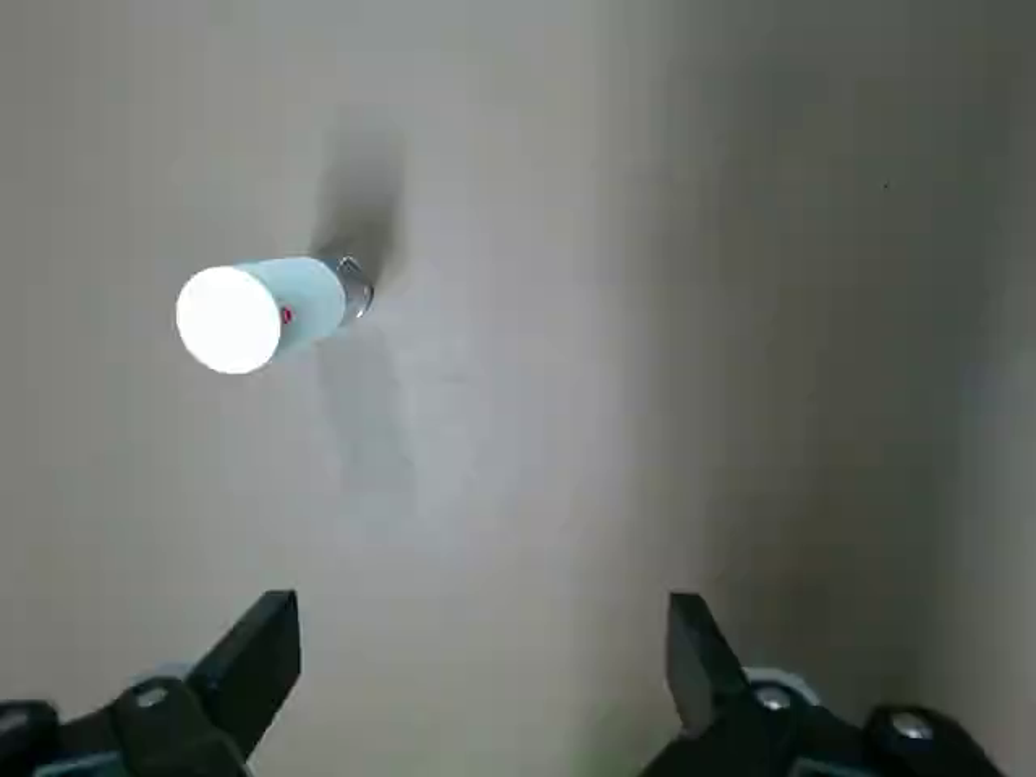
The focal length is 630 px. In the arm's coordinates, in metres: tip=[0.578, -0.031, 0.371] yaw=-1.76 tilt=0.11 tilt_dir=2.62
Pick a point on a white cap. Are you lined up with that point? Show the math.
White cap: at (229, 314)
Spot straight below the gripper: (534, 356)
Gap right in the picture ≈ -0.162 m
Gap up in the picture ≈ 0.052 m
Picture right, in the arm's axes = (cos(yaw), sin(yaw)) = (cos(-1.76), sin(-1.76)) = (-0.188, -0.982)
Picture up, in the arm's axes = (-sin(yaw), cos(yaw)) = (0.982, -0.188)
Move = gap right × picture right + gap up × picture up = -0.162 × (-0.188, -0.982) + 0.052 × (0.982, -0.188) = (0.082, 0.149) m
New position = tip + move = (0.578, -0.031) + (0.082, 0.149) = (0.660, 0.118) m
Distance to move = √(0.082² + 0.149²) = 0.170 m
Lined up (within 0.02 m)? 0.170 ≥ 0.02, so no
